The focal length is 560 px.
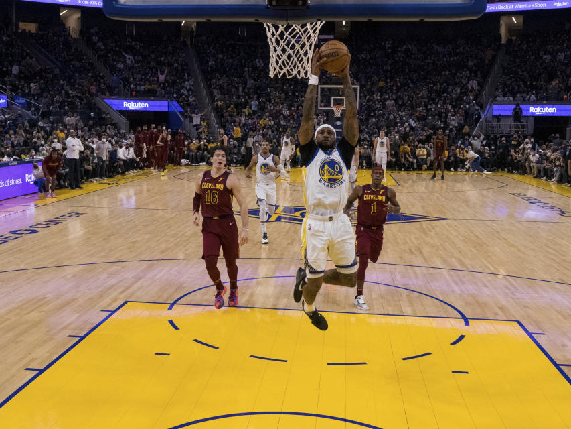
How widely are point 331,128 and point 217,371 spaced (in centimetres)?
236

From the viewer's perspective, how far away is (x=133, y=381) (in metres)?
4.73

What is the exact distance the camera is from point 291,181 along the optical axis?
20.7m

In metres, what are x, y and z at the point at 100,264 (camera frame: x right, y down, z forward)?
(-2.84, 0.77, 8.62)

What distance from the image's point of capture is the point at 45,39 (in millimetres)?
31629

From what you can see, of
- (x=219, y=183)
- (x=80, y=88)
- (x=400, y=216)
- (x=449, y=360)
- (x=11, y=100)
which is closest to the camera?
(x=449, y=360)

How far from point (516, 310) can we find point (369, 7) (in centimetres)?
462

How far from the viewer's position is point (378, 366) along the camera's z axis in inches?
202

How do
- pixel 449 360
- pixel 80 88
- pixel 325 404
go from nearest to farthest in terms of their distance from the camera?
1. pixel 325 404
2. pixel 449 360
3. pixel 80 88

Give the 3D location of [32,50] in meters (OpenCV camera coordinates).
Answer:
(-13.94, -9.02, 30.81)

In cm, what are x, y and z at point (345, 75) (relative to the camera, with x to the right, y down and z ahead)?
(50, -115, 468)

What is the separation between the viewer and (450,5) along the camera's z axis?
8077 mm

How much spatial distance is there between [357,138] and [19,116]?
2206cm

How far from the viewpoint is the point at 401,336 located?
5844 mm

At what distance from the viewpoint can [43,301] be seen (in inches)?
266

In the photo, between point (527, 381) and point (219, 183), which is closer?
point (527, 381)

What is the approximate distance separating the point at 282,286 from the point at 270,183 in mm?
3111

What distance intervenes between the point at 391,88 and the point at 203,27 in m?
13.0

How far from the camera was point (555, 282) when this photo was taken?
7.99 m

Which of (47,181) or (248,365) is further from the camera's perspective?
(47,181)

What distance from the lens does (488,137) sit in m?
28.2

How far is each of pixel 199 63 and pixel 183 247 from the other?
2666 cm

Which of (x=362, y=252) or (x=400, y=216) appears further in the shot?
(x=400, y=216)
